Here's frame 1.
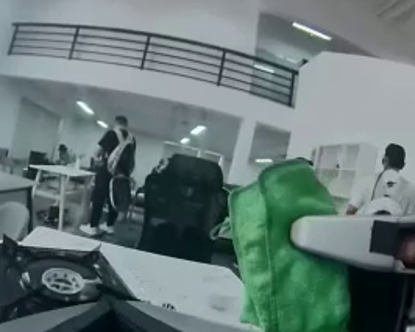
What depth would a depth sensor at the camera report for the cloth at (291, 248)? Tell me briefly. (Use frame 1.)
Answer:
Depth: 0.19 meters.
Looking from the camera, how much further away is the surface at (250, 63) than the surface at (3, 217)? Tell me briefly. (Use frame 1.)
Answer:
by 4.10 meters
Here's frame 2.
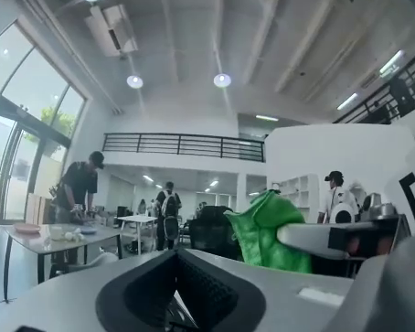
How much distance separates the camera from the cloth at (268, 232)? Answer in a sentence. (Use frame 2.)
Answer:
I'd estimate 0.15 meters.
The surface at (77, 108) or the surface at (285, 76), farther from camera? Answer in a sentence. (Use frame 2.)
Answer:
I think the surface at (285, 76).
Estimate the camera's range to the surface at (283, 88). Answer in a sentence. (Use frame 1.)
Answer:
It's roughly 4.84 meters from the lens.
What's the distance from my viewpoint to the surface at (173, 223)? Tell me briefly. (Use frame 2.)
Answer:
Roughly 2.64 meters from the viewpoint.
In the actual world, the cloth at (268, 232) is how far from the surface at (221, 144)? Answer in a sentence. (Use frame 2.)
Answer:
My estimate is 4.78 meters.
